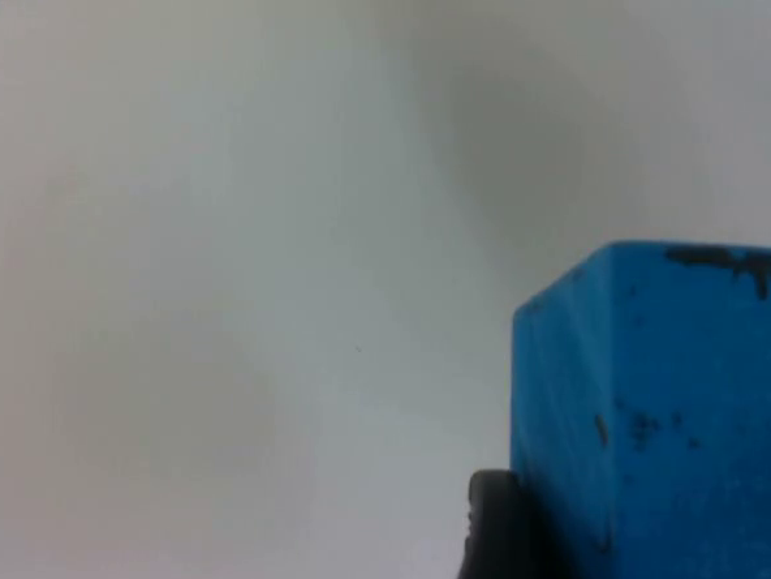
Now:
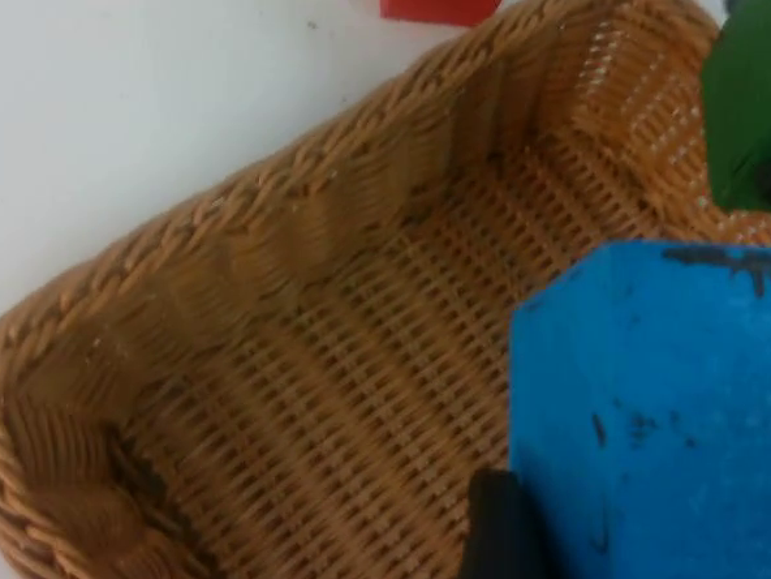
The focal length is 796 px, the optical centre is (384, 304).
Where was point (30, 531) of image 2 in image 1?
out of view
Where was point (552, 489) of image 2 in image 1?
on the gripper
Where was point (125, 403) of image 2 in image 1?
out of view
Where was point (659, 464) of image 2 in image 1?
moved
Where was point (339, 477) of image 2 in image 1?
out of view
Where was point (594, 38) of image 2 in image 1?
out of view
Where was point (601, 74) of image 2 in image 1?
out of view
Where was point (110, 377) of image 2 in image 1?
out of view
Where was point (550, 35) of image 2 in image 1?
out of view
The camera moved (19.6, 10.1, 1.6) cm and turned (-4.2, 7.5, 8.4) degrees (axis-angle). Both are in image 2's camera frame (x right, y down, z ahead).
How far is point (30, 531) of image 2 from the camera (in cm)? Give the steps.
Same point in image 1: out of view, so can't triangulate
Estimated depth: about 20.3 cm
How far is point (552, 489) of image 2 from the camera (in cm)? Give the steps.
Same point in image 1: it moves with the camera, so can't triangulate
Estimated depth: about 10.5 cm
